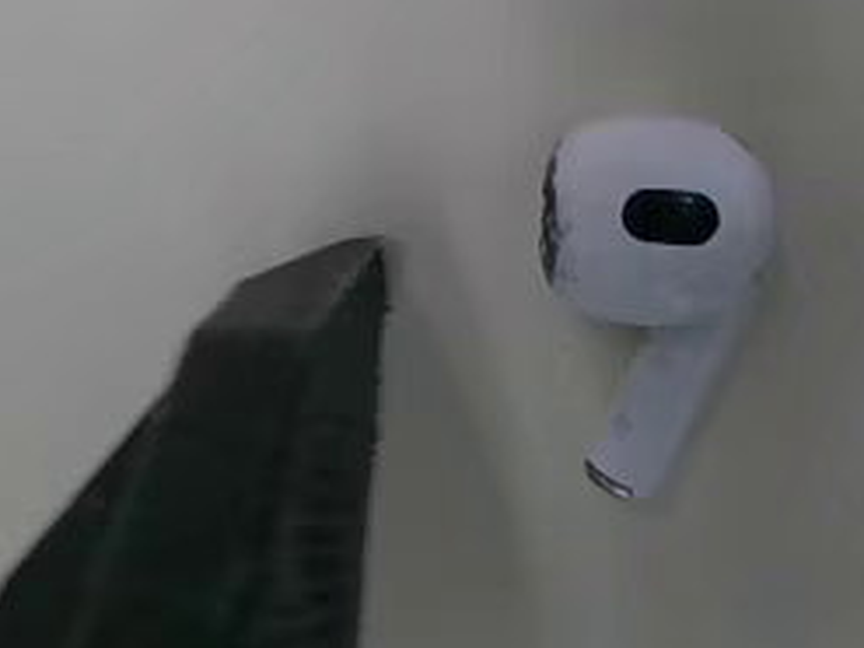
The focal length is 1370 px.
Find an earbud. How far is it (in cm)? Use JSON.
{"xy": [659, 236], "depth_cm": 9.8}
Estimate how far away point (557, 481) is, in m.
0.104
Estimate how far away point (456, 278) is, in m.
0.101
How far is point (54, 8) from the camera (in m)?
0.096
